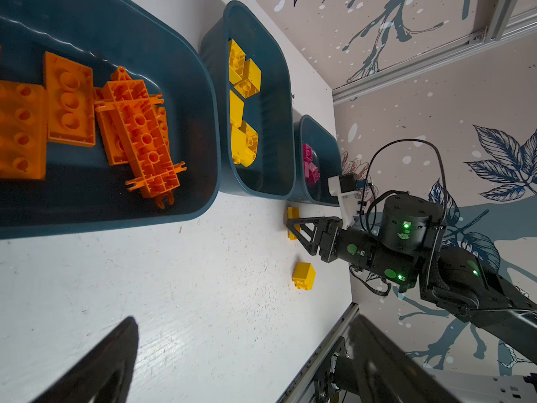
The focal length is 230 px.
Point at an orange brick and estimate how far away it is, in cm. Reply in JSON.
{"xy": [13, 114], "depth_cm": 15.3}
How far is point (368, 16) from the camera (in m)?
0.56
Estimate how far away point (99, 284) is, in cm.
19.9
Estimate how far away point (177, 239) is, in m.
0.26
